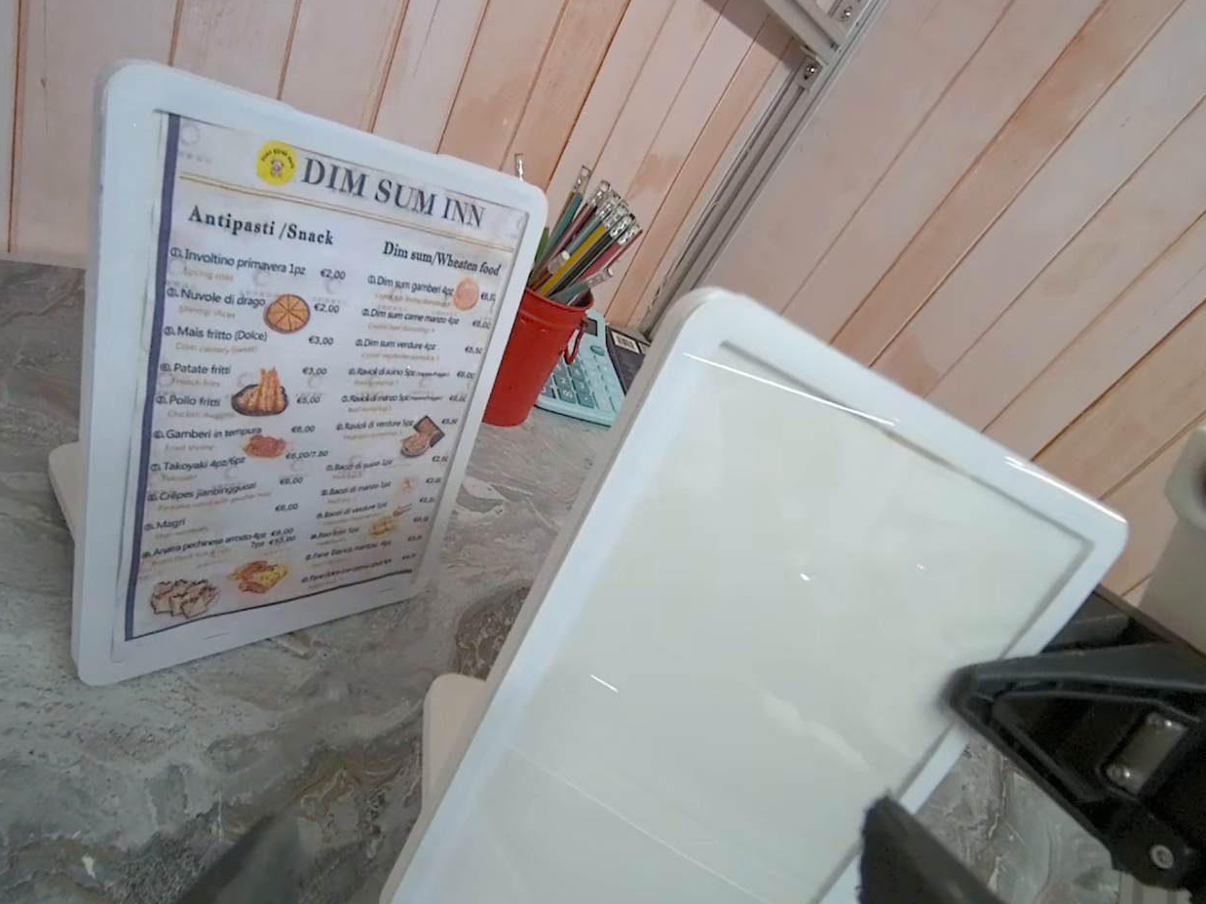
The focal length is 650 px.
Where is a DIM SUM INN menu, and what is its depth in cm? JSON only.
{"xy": [326, 271], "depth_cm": 24.0}
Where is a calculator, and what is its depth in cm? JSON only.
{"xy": [586, 385], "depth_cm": 63.2}
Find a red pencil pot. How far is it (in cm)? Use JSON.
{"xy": [547, 323], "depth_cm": 49.2}
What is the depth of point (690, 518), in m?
0.173
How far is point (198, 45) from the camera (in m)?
0.427
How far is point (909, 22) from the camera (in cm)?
71.5
